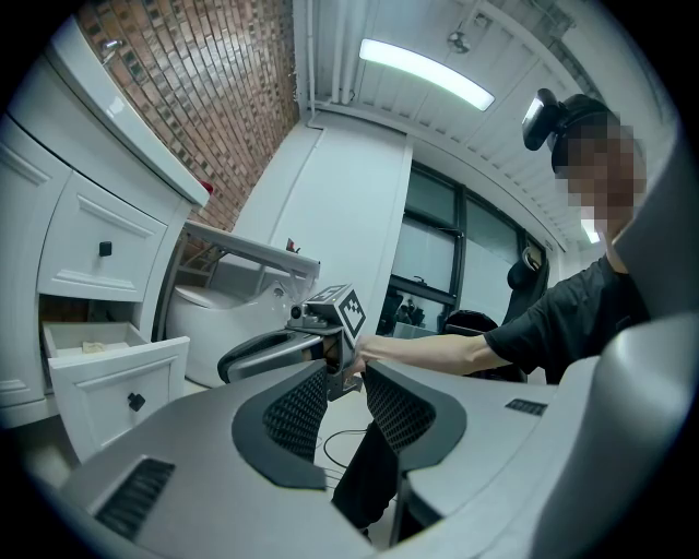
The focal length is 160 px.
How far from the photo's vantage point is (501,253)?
5.834ft

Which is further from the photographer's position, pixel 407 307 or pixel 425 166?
pixel 425 166

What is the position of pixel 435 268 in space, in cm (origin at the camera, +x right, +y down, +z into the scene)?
(89.9, -11.2, 160.7)

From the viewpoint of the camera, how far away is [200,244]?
83.5 cm

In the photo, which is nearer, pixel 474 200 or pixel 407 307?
pixel 407 307

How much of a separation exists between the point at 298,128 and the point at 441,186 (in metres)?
1.81

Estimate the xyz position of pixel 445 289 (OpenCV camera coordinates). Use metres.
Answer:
(1.010, 0.118, 1.594)

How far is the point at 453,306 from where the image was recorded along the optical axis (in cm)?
153.3

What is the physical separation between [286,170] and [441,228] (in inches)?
65.94

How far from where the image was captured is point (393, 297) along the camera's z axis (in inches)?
59.73

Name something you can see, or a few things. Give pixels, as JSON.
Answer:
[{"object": "drawer", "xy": [109, 366]}]

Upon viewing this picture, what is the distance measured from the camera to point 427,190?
1732 mm

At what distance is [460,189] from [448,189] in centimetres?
21.4

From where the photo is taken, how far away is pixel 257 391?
0.207 ft

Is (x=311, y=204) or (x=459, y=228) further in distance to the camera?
(x=459, y=228)

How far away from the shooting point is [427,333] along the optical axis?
4.973ft

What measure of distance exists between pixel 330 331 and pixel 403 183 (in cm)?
158.0

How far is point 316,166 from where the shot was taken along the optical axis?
4.222ft
